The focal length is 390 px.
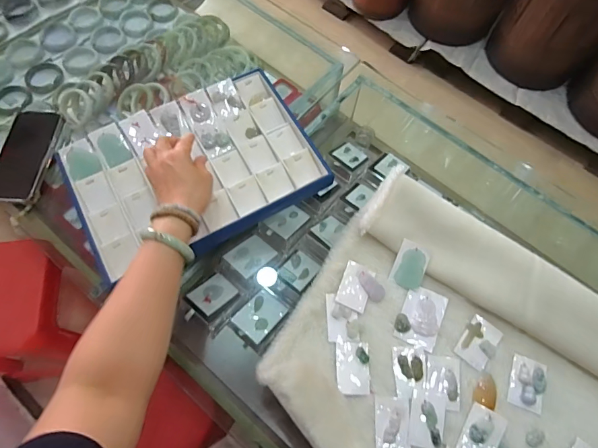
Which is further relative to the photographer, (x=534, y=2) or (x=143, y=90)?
(x=534, y=2)

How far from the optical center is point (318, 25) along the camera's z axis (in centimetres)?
189.5

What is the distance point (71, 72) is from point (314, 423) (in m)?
0.811

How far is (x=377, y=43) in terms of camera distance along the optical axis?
182.8cm

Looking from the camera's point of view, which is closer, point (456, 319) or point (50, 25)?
point (456, 319)

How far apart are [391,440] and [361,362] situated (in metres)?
0.096

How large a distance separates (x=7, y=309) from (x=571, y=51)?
1978 millimetres

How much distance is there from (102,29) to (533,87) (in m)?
1.593

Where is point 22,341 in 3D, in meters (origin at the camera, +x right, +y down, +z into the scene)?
(-0.724, 0.308, 1.010)

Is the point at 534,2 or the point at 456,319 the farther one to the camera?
the point at 534,2

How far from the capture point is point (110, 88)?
726mm

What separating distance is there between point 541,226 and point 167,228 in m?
0.664

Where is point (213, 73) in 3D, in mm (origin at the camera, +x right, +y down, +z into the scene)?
(-173, -303, 777)

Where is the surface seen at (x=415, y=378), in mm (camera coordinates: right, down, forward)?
(152, 201, 502)

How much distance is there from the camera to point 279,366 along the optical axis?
48.3 cm

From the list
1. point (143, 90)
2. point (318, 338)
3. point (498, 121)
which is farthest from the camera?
point (498, 121)

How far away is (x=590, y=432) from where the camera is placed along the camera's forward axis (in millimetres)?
487

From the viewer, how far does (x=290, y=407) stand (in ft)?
1.524

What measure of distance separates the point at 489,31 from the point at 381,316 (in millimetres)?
1653

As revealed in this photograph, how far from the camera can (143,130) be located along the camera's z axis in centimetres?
59.5

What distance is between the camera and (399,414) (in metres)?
0.484

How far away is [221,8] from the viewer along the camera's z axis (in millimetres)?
1310

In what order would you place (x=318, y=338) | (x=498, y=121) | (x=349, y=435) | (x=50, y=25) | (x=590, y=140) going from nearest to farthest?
(x=349, y=435), (x=318, y=338), (x=50, y=25), (x=590, y=140), (x=498, y=121)
